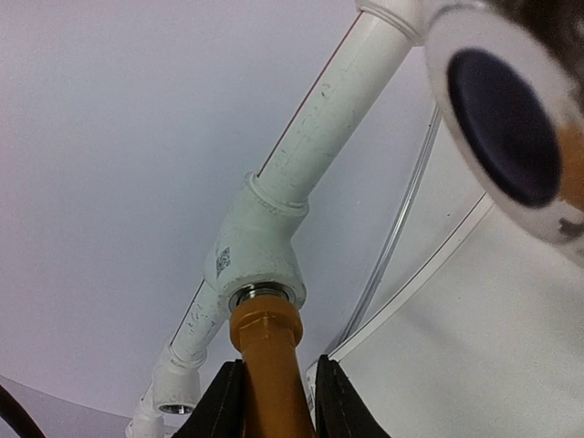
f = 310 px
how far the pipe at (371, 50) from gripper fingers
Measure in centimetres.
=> 11.5
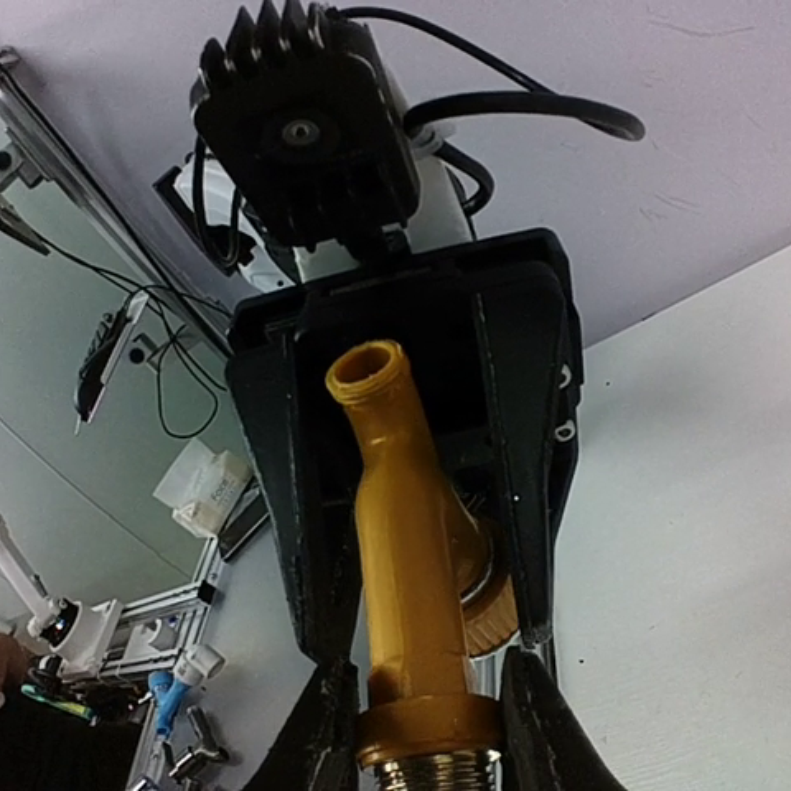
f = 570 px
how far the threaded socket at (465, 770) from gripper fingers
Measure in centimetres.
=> 2.1
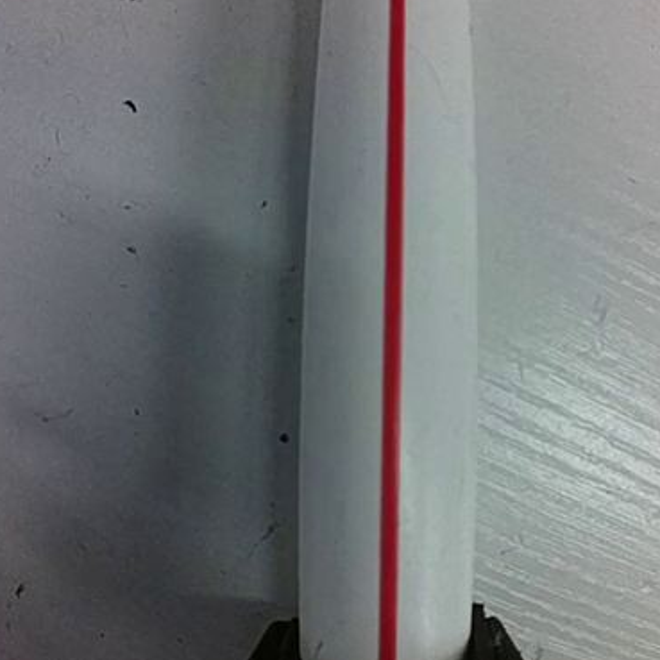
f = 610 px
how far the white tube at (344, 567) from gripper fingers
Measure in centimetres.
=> 2.7
